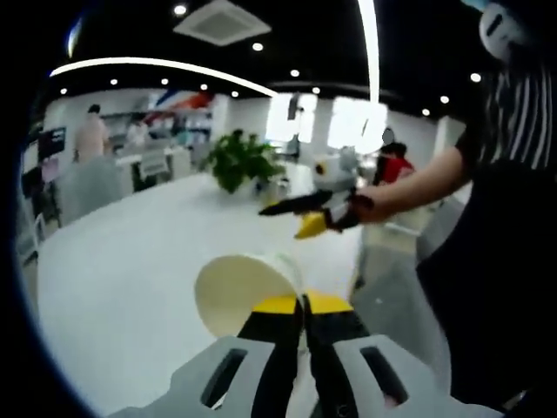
Need depth of the paper cup from the camera. In millimeters, please.
~101 millimetres

Does the photo show a green plant?
yes

